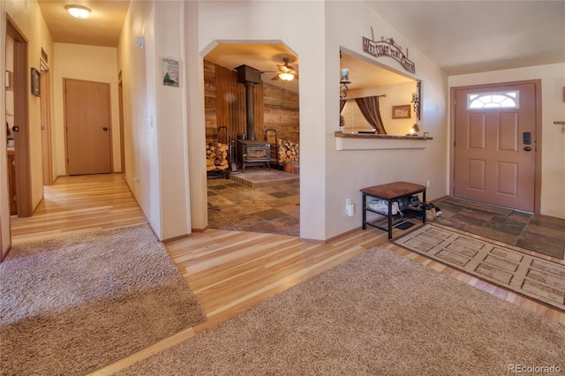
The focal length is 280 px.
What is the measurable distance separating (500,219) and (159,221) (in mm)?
3957

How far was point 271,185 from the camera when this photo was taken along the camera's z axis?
17.0ft

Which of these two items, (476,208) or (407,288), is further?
(476,208)

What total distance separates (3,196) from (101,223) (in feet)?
2.89

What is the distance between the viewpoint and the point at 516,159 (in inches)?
158

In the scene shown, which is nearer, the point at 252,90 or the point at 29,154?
the point at 29,154

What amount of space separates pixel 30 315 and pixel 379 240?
8.37 feet

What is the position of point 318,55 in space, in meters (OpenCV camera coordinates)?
(0.31, -1.15, 2.40)

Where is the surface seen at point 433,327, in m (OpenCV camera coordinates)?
(0.78, 0.72, 1.43)

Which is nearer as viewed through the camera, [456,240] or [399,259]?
[399,259]

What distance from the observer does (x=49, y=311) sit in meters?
1.51

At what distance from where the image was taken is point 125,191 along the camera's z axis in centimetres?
442

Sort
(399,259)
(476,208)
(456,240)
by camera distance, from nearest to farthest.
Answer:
(399,259) < (456,240) < (476,208)

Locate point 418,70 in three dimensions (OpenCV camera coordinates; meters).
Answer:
(1.82, -1.57, 3.71)

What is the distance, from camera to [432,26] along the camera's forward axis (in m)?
3.03

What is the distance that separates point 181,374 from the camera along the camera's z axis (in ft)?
3.71

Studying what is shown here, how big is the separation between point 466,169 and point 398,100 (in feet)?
6.12

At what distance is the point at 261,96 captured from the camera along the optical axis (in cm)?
680

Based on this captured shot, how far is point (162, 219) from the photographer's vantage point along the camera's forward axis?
8.22 feet

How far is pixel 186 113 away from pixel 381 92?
14.8 ft

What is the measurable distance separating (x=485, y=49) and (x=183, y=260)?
417 centimetres

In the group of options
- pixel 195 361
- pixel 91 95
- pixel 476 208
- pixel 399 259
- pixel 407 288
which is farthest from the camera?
pixel 91 95

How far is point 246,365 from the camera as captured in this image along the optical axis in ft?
3.86
